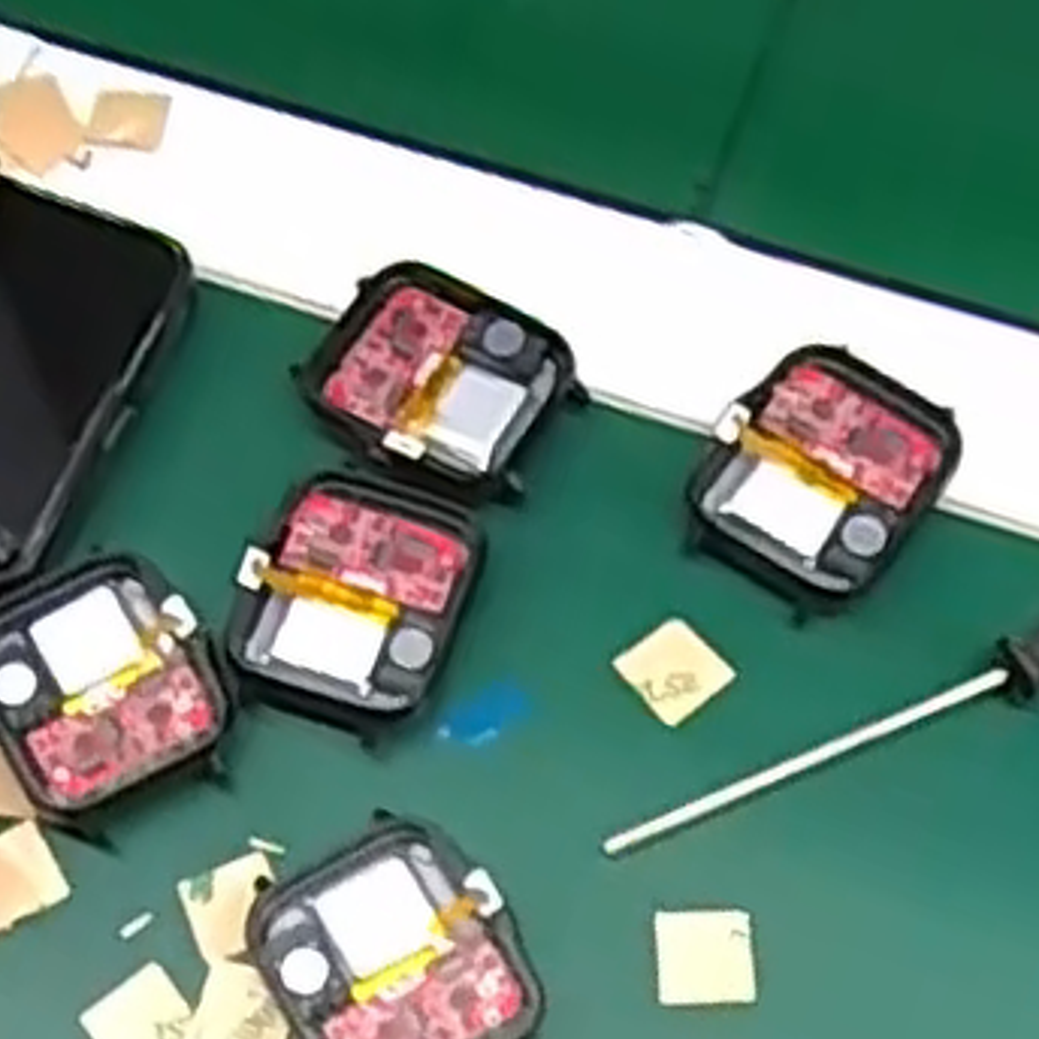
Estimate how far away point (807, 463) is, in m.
0.321
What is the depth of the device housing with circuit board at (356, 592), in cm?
31.7
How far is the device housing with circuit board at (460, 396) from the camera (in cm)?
33.3
